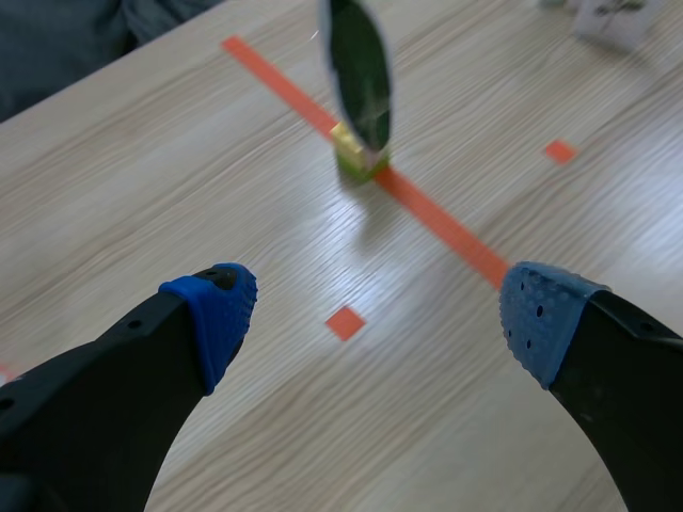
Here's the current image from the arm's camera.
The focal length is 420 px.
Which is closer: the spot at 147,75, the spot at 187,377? The spot at 187,377.
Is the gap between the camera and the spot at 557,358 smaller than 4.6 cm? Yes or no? No.
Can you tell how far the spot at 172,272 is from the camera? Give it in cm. About 31.4 cm.
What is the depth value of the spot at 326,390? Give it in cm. About 26.2 cm.
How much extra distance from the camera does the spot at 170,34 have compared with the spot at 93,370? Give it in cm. About 37.7 cm.
